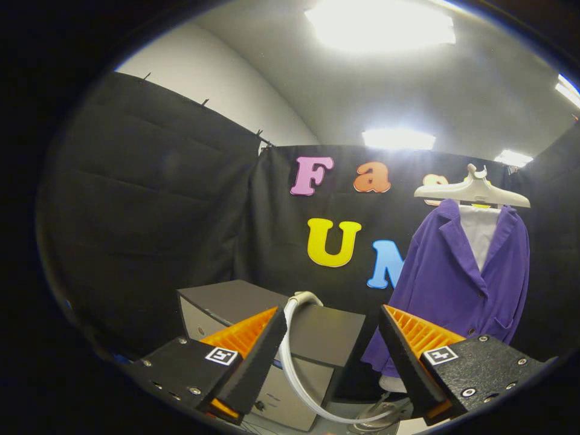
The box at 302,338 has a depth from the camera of 36.7 centimetres.
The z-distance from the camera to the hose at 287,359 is 28.1 centimetres.
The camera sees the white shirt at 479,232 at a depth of 32.0 centimetres.
